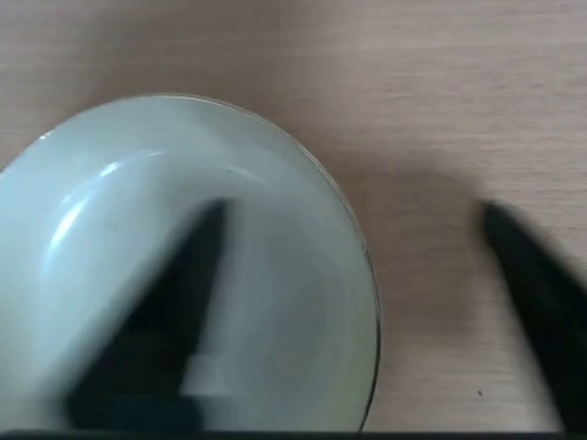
<question>Going by depth from the camera, is the point at (55, 98) the nearer one relative to the point at (513, 100)? Answer yes or no.</question>
<answer>no</answer>
<question>The point at (104, 91) is it farther from camera than the small bowl located at (280, 281)? Answer yes or no.</question>
<answer>yes</answer>
<question>Estimate the camera's range to the point at (435, 201). I need it in cm.</question>
<answer>As far as I can tell, the point at (435, 201) is 12.2 cm from the camera.</answer>
<question>Which is nearer to the camera, would you say: the point at (248, 48) or the point at (494, 368)?</question>
<answer>Comparing the point at (248, 48) and the point at (494, 368), the smaller distance from the camera belongs to the point at (494, 368).</answer>
<question>Has the point at (400, 361) got more than 20 cm of space between it and the camera? Answer yes or no.</question>
<answer>no</answer>
<question>Distance between the point at (435, 201) and the small bowl located at (280, 281) please
I need it in cm.</question>
<answer>The estimated distance from the small bowl located at (280, 281) to the point at (435, 201) is 5.6 cm.</answer>
